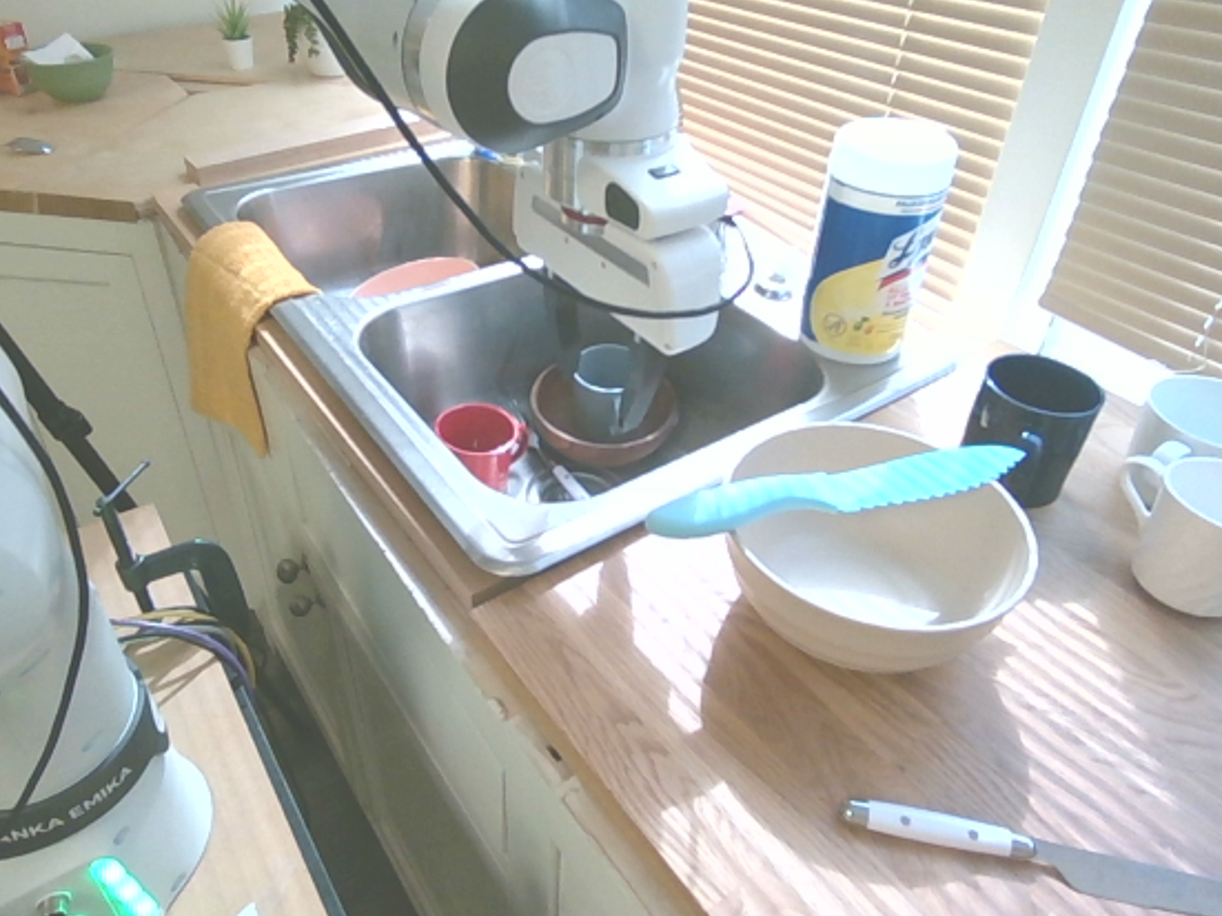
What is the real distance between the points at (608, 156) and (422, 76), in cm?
12.5
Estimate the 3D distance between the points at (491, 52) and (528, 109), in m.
0.035
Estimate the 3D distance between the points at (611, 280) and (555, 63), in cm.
17.1
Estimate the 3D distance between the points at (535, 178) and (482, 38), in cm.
20.1
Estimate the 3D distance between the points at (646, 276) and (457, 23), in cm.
19.4
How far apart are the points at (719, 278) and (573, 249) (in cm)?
11.8
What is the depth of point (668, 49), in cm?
49.9
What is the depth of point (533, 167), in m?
0.627
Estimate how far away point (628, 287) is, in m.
0.568
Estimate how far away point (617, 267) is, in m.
0.572
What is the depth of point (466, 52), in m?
0.431
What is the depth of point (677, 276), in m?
0.523
